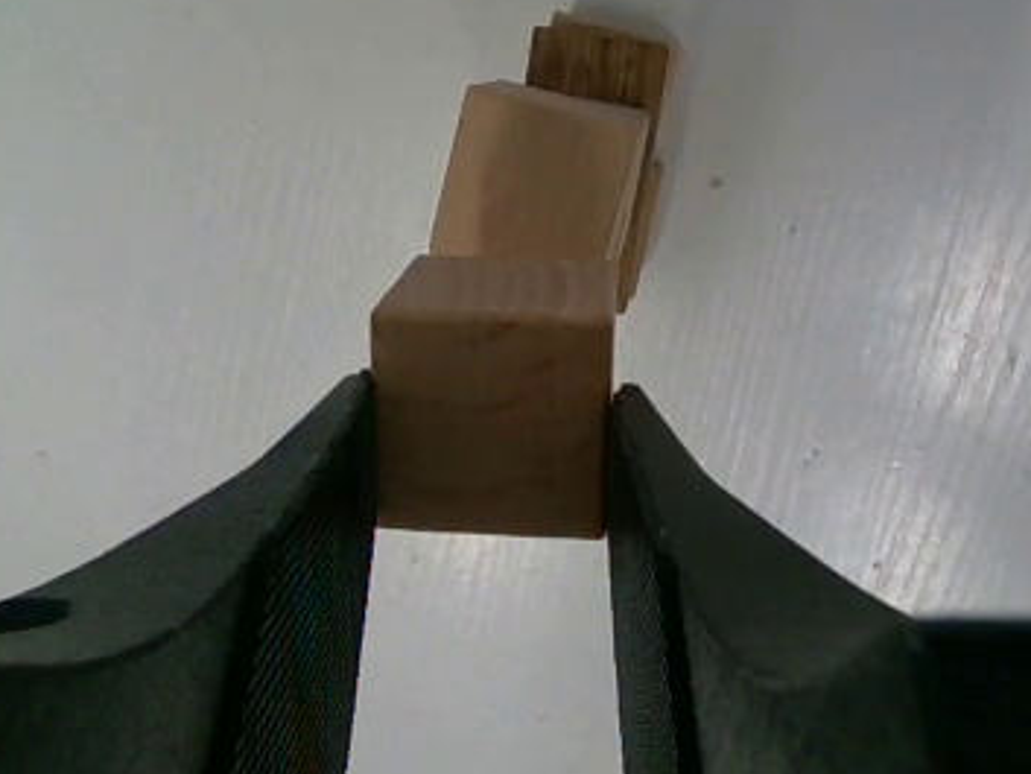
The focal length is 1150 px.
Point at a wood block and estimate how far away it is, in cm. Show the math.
Pixel: (495, 349)
Edge pixels: (485, 534), (495, 262)
Size in the image = sqrt((495 - 485)^2 + (534 - 262)^2) = 272 px
Physical size ≈ 3.6 cm
Depth = focal length * physical size / size in the image = 1150 * 3.6 / 272 = 15.2 cm
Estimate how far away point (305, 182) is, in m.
0.303
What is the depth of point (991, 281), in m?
0.285
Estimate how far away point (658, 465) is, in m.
0.112
